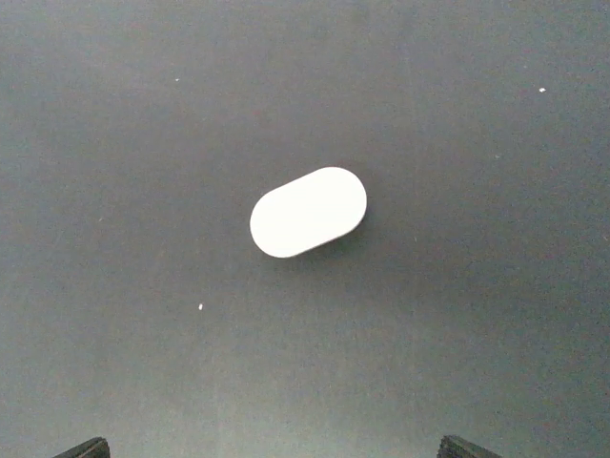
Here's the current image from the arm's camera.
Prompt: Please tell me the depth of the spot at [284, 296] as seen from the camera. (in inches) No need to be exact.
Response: Approximately 9 inches.

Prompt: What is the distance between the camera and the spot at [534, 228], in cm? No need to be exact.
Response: Approximately 22 centimeters.

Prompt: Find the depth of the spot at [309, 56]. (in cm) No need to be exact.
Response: Approximately 29 centimeters.

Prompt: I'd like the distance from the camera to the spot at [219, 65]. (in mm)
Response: Approximately 310 millimeters.

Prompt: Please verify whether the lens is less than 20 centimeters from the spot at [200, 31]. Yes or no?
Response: No.

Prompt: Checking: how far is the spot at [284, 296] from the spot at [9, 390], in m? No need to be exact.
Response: Approximately 0.20 meters.

